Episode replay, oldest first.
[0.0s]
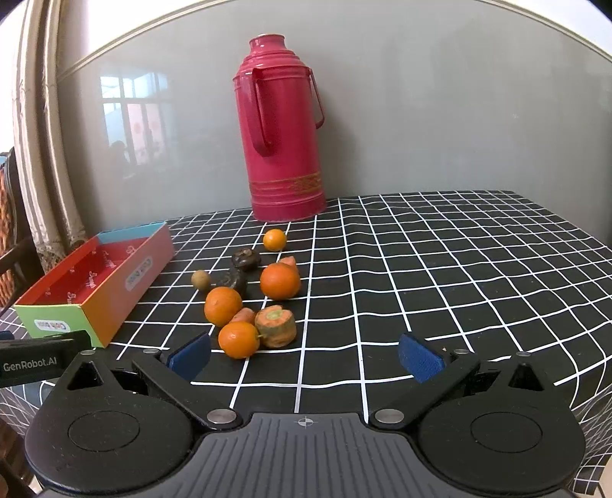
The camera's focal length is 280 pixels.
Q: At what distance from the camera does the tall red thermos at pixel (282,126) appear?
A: 44.8 centimeters
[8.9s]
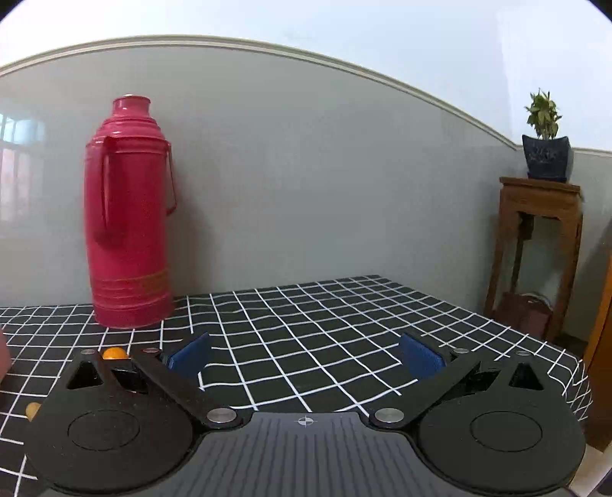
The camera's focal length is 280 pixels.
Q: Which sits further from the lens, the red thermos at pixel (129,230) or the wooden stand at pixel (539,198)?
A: the wooden stand
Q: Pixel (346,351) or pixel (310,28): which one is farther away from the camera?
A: pixel (310,28)
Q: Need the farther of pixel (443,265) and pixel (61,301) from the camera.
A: pixel (443,265)
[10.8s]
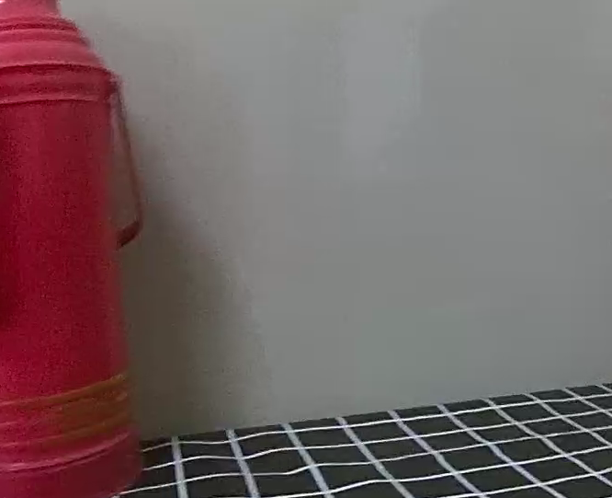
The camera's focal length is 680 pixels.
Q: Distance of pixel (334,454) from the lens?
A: 49.5 centimeters
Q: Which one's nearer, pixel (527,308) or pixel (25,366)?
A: pixel (25,366)
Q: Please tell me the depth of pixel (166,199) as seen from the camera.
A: 56.0 centimeters
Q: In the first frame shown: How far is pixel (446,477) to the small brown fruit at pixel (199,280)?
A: 32.8 centimeters
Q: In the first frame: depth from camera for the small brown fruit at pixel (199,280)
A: 32.6 centimeters
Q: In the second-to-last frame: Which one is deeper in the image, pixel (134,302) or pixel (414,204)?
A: pixel (414,204)
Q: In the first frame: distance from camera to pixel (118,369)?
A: 7.3 centimeters
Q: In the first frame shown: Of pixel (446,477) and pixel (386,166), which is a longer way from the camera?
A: pixel (386,166)
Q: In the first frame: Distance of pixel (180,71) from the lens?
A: 52.0 centimeters
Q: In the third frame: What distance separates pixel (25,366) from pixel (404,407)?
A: 34.8 centimeters
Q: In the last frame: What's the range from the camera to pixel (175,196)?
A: 56.1 centimeters
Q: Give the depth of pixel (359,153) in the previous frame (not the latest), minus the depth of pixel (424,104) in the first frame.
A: 12.6 centimeters
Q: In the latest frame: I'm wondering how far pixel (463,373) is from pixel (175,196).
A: 30.7 centimeters
